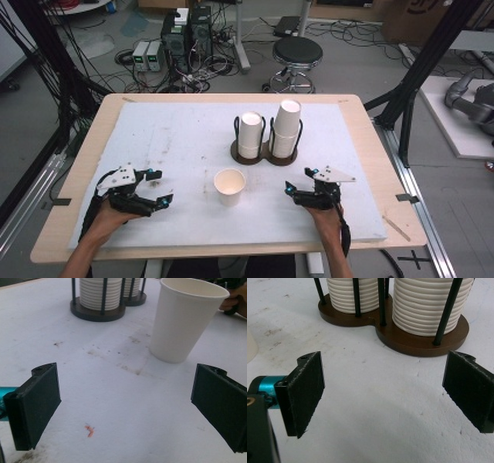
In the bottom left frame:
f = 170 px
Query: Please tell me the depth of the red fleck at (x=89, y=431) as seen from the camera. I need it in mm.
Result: approximately 142 mm
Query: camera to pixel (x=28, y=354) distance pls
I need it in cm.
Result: approximately 20.5 cm
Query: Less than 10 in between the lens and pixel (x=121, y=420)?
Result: yes
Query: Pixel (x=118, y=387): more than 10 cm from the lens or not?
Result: yes
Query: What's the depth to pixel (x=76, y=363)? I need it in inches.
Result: approximately 8.1 in
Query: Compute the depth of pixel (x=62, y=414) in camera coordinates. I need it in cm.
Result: approximately 15.0 cm
